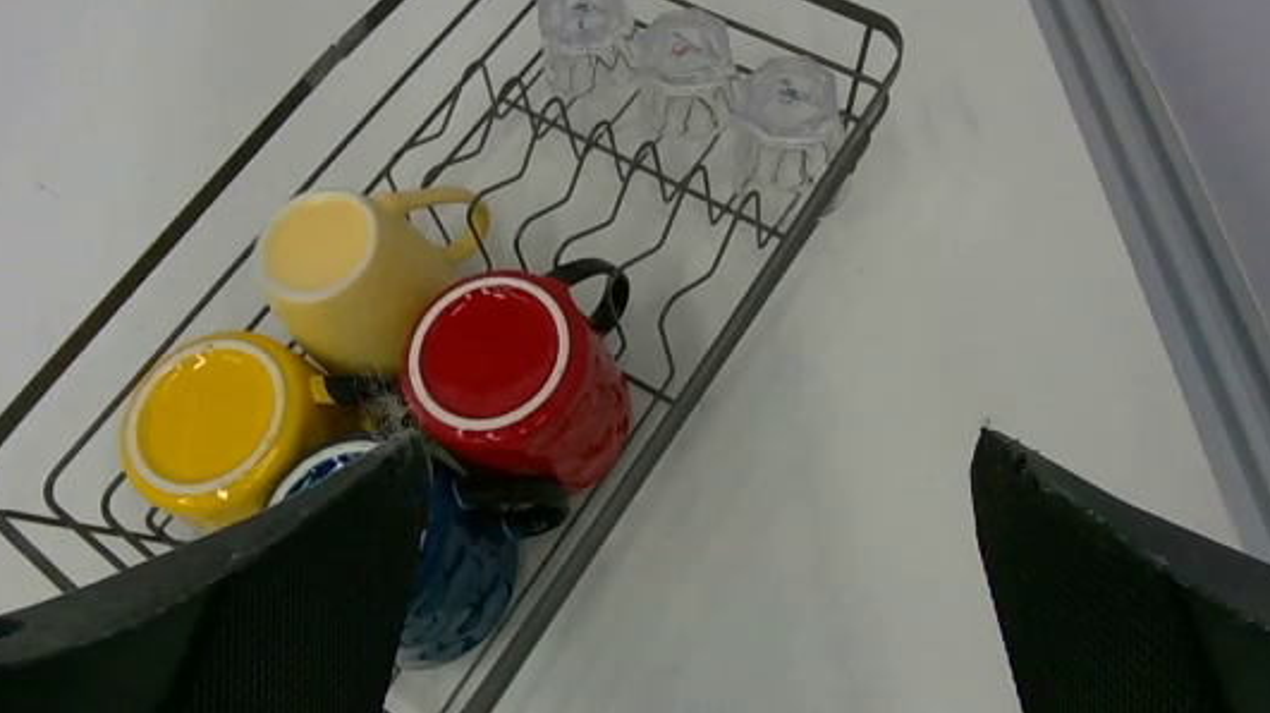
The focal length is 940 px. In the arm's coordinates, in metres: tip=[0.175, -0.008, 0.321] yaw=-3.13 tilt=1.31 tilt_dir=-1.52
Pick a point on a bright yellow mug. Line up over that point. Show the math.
Bright yellow mug: at (214, 429)
Going straight down, the gripper lands at: (781, 655)
Error right in the picture ≈ -0.230 m
Error up in the picture ≈ 0.082 m
Picture right, in the arm's axes = (cos(yaw), sin(yaw)) = (cos(-3.13), sin(-3.13)) = (-1.000, -0.012)
Picture up, in the arm's axes = (-sin(yaw), cos(yaw)) = (0.012, -1.000)
Move = error right × picture right + error up × picture up = -0.230 × (-1.000, -0.012) + 0.082 × (0.012, -1.000) = (0.231, -0.079) m
New position = tip + move = (0.175, -0.008) + (0.231, -0.079) = (0.406, -0.087) m
Distance to move = √(0.231² + (-0.079)²) = 0.244 m
Lined up already (within 0.02 m)? 0.244 ≥ 0.02, so no
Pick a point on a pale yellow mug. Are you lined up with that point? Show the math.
Pale yellow mug: at (340, 273)
Going straight down, the gripper lands at: (781, 655)
Error right in the picture ≈ -0.175 m
Error up in the picture ≈ 0.143 m
Picture right, in the arm's axes = (cos(yaw), sin(yaw)) = (cos(-3.13), sin(-3.13)) = (-1.000, -0.012)
Picture up, in the arm's axes = (-sin(yaw), cos(yaw)) = (0.012, -1.000)
Move = error right × picture right + error up × picture up = -0.175 × (-1.000, -0.012) + 0.143 × (0.012, -1.000) = (0.177, -0.141) m
New position = tip + move = (0.175, -0.008) + (0.177, -0.141) = (0.352, -0.149) m
Distance to move = √(0.177² + (-0.141)²) = 0.226 m
Lined up (within 0.02 m)? 0.226 ≥ 0.02, so no
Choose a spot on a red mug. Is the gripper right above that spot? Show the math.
Red mug: at (508, 376)
Going straight down, the gripper lands at: (781, 655)
Error right in the picture ≈ -0.104 m
Error up in the picture ≈ 0.099 m
Picture right, in the arm's axes = (cos(yaw), sin(yaw)) = (cos(-3.13), sin(-3.13)) = (-1.000, -0.012)
Picture up, in the arm's axes = (-sin(yaw), cos(yaw)) = (0.012, -1.000)
Move = error right × picture right + error up × picture up = -0.104 × (-1.000, -0.012) + 0.099 × (0.012, -1.000) = (0.105, -0.098) m
New position = tip + move = (0.175, -0.008) + (0.105, -0.098) = (0.280, -0.106) m
Distance to move = √(0.105² + (-0.098)²) = 0.144 m
Lined up (within 0.02 m)? 0.144 ≥ 0.02, so no
